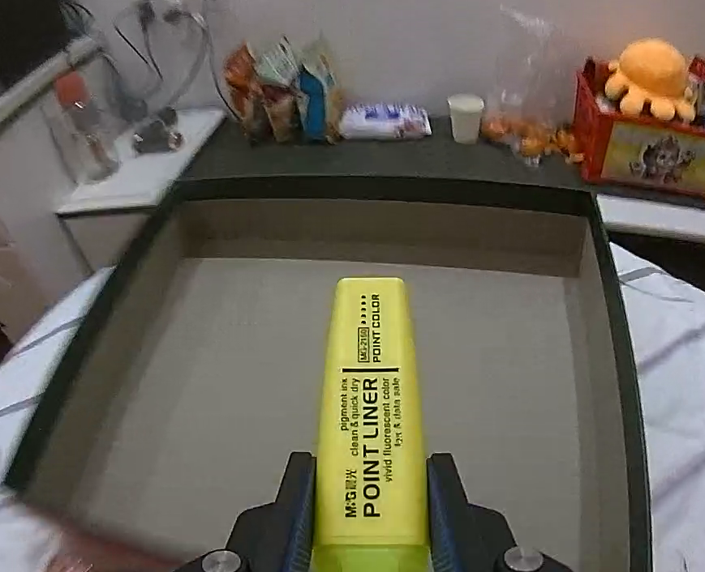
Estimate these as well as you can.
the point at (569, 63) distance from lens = 95 cm
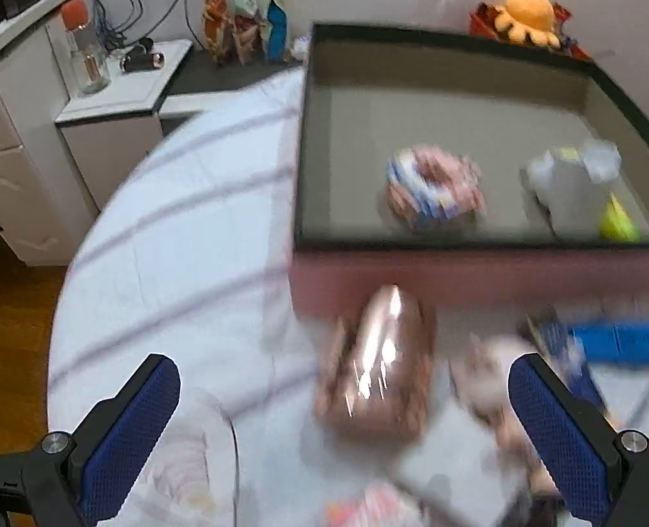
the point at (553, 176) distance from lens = 20 cm
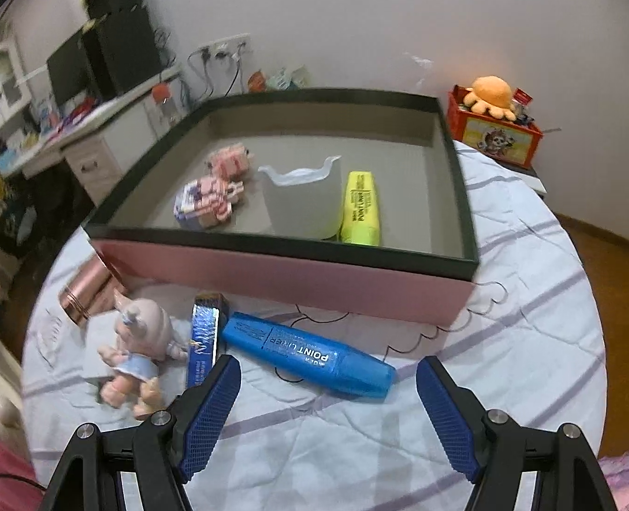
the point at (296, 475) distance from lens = 12 cm
